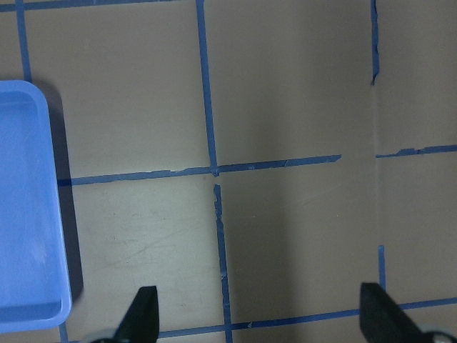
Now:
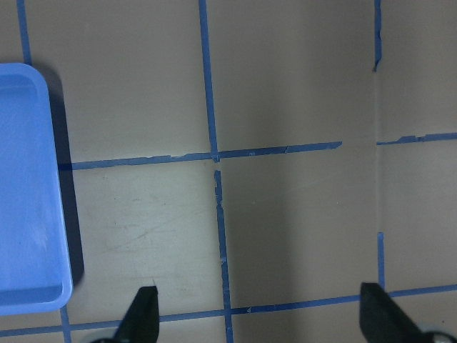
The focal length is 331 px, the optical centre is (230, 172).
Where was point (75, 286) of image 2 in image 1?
[74, 302]
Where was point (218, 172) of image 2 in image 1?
[218, 186]
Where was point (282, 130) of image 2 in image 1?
[281, 144]
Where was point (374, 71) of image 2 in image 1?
[372, 85]
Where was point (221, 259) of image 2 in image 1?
[221, 274]
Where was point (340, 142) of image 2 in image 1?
[340, 155]
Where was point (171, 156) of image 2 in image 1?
[171, 171]
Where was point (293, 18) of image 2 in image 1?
[290, 33]
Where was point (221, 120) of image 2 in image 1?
[220, 134]
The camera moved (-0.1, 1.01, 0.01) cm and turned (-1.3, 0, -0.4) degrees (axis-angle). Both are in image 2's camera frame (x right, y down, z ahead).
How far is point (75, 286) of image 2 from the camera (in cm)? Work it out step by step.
Match in image 1: (74, 302)
Lens distortion: small
Without the rotation = (74, 302) rotated by (1.3, 0, 0.4) degrees = (74, 292)
Shift in y = 292 - 286 = 6 px, too small to triangulate
Depth by eye ≈ 48.4 cm
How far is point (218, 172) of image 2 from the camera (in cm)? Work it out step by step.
Match in image 1: (218, 186)
Lens distortion: small
Without the rotation = (218, 186) rotated by (1.3, 0, 0.4) degrees = (218, 178)
Shift in y = 178 - 172 = 6 px, too small to triangulate
Depth by eye ≈ 47.8 cm
